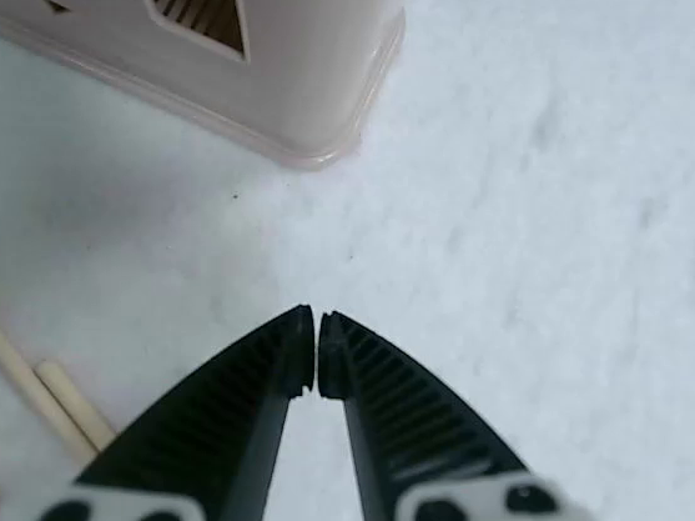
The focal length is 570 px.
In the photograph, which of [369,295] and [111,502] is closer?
[111,502]

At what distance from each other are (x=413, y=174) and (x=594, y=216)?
0.212 ft

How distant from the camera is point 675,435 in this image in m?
0.191

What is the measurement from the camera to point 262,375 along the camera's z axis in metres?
0.109

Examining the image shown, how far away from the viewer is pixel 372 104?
0.637 ft

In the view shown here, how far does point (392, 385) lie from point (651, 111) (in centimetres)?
16.2

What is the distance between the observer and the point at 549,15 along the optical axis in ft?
0.678

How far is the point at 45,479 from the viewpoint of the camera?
0.548 ft

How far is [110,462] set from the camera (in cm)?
8.4

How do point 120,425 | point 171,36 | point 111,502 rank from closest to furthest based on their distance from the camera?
point 111,502 < point 171,36 < point 120,425

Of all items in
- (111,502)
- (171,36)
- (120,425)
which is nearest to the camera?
(111,502)

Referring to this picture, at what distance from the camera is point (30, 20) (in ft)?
0.542

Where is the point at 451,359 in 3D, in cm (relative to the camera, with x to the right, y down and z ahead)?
(3.4, 3.2, 18.6)

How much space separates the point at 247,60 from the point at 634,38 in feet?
0.508

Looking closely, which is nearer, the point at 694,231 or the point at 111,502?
the point at 111,502

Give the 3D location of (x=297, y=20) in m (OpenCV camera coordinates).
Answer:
(-0.010, -0.046, 0.107)

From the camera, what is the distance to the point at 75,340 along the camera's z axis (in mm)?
173

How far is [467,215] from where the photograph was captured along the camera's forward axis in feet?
0.634

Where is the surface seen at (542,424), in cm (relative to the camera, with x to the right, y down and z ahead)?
(6.3, 5.3, 18.7)

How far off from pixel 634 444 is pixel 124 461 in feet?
0.550

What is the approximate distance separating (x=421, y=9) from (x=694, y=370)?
156 mm

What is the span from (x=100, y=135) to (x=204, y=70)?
0.055 meters
